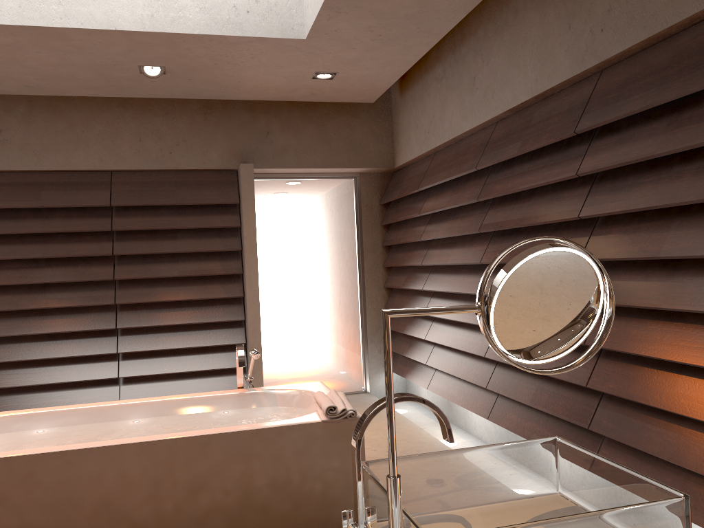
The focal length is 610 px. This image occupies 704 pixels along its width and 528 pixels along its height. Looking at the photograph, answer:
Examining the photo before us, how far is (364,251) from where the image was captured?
18.2ft

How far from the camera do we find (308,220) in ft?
17.9

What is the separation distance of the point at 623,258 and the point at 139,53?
9.65 feet

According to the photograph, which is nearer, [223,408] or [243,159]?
[223,408]

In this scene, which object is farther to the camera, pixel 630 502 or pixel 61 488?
pixel 61 488

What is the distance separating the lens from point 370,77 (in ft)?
14.3

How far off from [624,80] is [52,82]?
357 centimetres

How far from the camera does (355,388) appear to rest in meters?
5.53

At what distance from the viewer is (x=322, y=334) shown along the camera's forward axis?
5.46m

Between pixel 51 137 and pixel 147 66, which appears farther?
pixel 51 137

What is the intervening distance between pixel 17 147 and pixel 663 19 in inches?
171

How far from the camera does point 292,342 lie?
17.7ft

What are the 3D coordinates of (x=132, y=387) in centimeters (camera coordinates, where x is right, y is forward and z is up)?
(-171, 476, -96)

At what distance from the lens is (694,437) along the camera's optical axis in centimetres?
221

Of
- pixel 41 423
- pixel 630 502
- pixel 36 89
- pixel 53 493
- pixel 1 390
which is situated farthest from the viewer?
pixel 1 390

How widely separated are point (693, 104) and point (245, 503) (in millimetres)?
2325

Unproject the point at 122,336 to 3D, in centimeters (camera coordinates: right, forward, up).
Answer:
(-179, 475, -57)

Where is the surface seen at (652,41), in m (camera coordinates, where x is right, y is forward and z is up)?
(1.19, 2.42, 0.88)

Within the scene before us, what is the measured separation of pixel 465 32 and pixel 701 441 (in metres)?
2.77

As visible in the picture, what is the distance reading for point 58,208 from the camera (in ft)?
15.4

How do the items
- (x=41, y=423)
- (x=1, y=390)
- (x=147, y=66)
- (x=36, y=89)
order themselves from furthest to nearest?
1. (x=1, y=390)
2. (x=36, y=89)
3. (x=147, y=66)
4. (x=41, y=423)

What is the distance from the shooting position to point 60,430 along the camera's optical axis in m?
3.03

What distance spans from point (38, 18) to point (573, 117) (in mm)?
2763
